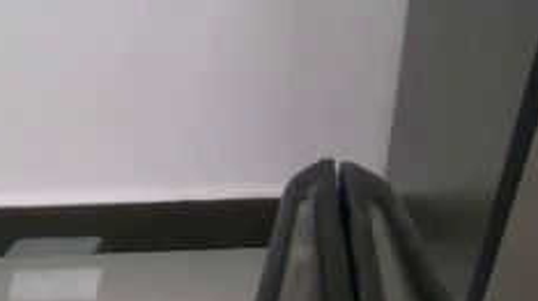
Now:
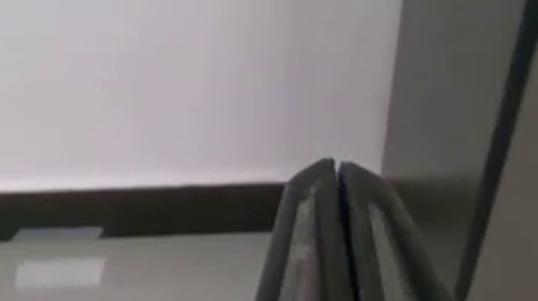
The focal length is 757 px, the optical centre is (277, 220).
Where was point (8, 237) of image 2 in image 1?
[1, 253]
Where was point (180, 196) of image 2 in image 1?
[178, 211]
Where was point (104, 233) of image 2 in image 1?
[100, 246]
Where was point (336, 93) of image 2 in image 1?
[338, 106]
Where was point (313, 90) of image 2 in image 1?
[315, 104]
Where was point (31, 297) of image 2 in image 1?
out of view
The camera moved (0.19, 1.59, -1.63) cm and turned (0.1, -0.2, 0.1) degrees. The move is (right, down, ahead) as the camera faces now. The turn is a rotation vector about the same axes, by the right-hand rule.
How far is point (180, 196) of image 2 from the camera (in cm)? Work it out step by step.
In image 1: (178, 211)
Lens distortion: small
Without the rotation = (178, 211) rotated by (-0.1, 0.2, -0.1) degrees = (181, 212)
Disparity in y = 212 − 196 = 16 px
Pixels from centre = 212 − 220 = -8 px
Depth = (focal length × move down − pixels from centre × move ahead) ÷ disparity = (757 × 1.59 − (-8) × (-1.63)) ÷ 16 = (1203.63 − 13.04) ÷ 16 = 1190.59 ÷ 16 = 74.4 cm
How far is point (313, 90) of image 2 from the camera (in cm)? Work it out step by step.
In image 1: (315, 104)
Lens distortion: small
Without the rotation = (315, 104) rotated by (-0.1, 0.2, -0.1) degrees = (317, 105)
Disparity in y = 105 − 90 = 15 px
Pixels from centre = 105 − 220 = -115 px
Depth = (focal length × move down − pixels from centre × move ahead) ÷ disparity = (757 × 1.59 − (-115) × (-1.63)) ÷ 15 = (1203.63 − 187.45) ÷ 15 = 1016.18 ÷ 15 = 67.7 cm
